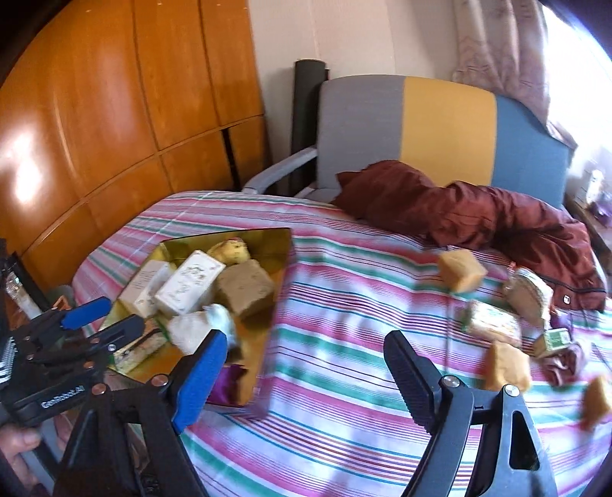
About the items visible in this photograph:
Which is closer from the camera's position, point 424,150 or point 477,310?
point 477,310

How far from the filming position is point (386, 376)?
22.5 cm

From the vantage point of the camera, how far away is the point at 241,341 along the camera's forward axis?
281mm

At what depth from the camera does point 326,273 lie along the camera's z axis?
350mm

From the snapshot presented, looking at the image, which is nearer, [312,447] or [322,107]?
[312,447]

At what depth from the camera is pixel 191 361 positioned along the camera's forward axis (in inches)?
3.16

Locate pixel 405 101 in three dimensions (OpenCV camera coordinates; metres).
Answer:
(0.388, -0.627, 0.677)

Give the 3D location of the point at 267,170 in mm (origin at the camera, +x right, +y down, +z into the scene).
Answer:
(-130, -336, 781)

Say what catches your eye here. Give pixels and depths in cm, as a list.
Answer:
- striped bedspread (344, 290): 32.1 cm

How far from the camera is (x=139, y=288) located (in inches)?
11.78

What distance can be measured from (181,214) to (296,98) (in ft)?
2.598

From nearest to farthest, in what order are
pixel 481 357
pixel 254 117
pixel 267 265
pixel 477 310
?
1. pixel 481 357
2. pixel 477 310
3. pixel 267 265
4. pixel 254 117

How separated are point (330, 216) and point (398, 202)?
0.151 meters

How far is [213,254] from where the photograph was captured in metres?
0.351

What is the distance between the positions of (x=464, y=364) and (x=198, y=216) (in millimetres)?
634

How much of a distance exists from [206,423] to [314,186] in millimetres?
1032

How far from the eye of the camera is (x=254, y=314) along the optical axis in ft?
1.023

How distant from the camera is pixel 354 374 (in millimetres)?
233
